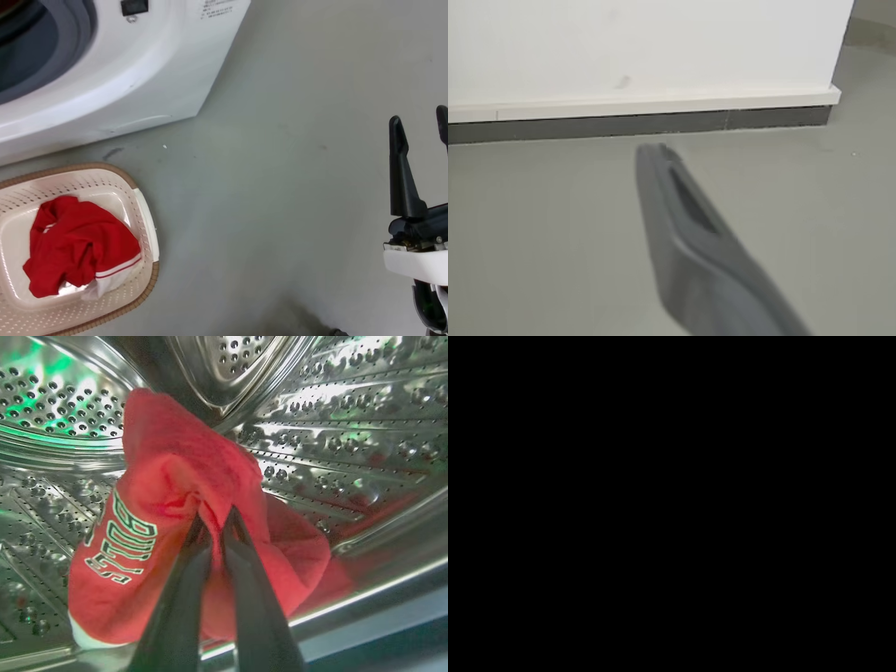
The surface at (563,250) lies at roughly 77.2 centimetres from the camera.
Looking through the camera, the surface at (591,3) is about 85.9 centimetres away.
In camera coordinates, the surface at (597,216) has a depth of 83.8 centimetres.
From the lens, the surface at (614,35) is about 89.9 centimetres away.
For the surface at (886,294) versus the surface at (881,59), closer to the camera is the surface at (886,294).
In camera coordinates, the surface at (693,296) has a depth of 9.1 centimetres.
